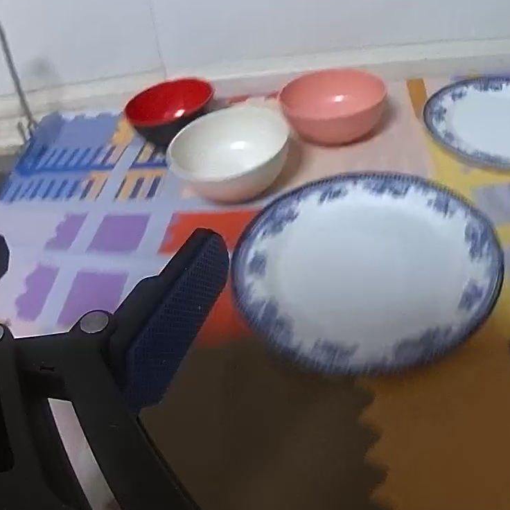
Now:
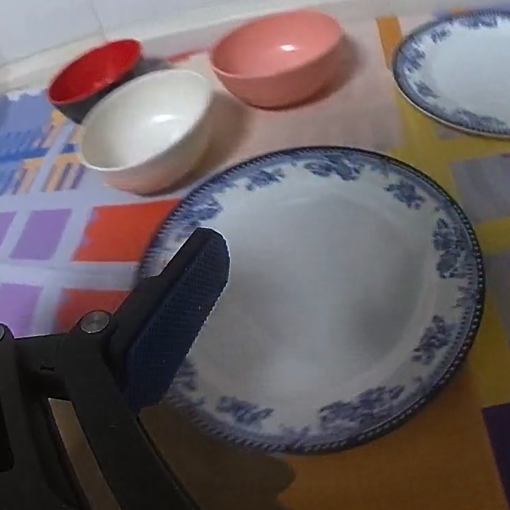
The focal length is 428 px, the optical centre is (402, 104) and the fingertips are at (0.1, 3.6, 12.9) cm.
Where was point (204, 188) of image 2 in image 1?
[280, 201]
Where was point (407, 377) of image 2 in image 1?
[454, 321]
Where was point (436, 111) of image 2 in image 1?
[459, 152]
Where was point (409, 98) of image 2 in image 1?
[438, 141]
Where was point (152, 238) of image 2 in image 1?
[243, 235]
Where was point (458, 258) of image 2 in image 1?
[483, 246]
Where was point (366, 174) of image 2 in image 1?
[411, 192]
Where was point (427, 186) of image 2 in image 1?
[457, 201]
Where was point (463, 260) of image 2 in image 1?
[487, 248]
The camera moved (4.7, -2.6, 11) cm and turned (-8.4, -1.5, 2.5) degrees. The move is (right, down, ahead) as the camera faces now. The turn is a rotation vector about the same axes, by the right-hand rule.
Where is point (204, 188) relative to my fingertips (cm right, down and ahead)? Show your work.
Same point in image 1: (280, 201)
Lens distortion: too large to triangulate
Depth by eye ≈ 28.9 cm
Right of the camera ≈ -14.7 cm
Down from the camera ≈ 6.2 cm
From the fingertips = (right, down, depth) - fingertips = (-14.7, 6.2, 28.9) - (0.1, 3.6, 12.9) = (-14.8, 2.6, 16.0) cm
Would closing now pinch that exact spot? no
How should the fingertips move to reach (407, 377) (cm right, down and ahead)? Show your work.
Same point in image 1: (454, 321)
Lens distortion: too large to triangulate
Depth by eye ≈ 18.1 cm
Right of the camera ≈ 0.2 cm
Down from the camera ≈ 13.5 cm
From the fingertips = (right, down, depth) - fingertips = (0.2, 13.5, 18.1) - (0.1, 3.6, 12.9) = (0.1, 9.9, 5.2) cm
Would closing now pinch that exact spot? no
